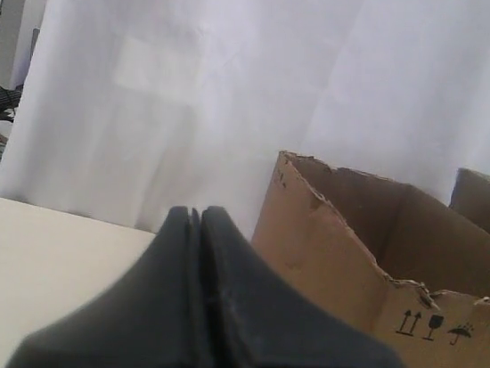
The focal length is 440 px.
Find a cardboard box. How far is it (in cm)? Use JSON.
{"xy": [470, 194], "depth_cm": 53.2}
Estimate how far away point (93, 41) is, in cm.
59.1
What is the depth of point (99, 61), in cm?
59.7
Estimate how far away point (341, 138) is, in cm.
66.6
